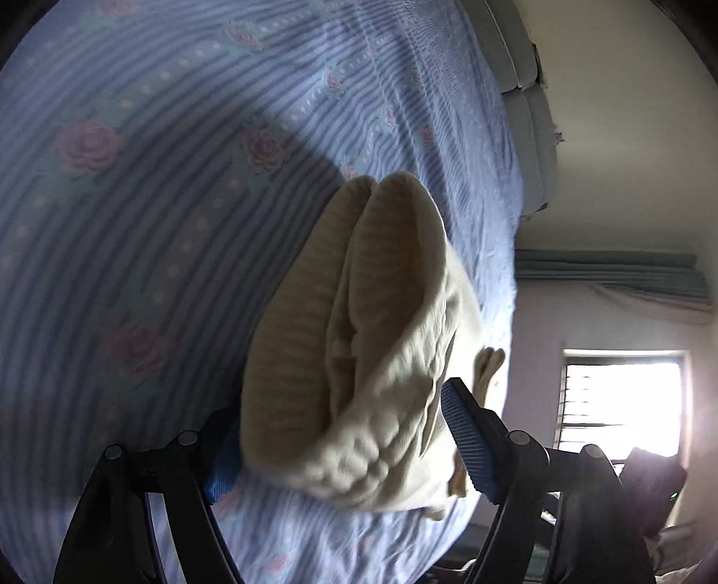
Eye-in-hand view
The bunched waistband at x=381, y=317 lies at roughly 9.6 cm from the camera.
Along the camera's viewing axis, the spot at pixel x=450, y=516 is 42.2 cm out.
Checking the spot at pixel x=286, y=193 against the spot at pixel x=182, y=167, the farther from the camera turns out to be the spot at pixel x=286, y=193.
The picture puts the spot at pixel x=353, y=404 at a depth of 7.8 cm.
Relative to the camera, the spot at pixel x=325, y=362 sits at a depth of 9.5 cm.
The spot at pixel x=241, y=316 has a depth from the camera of 9.1 cm.
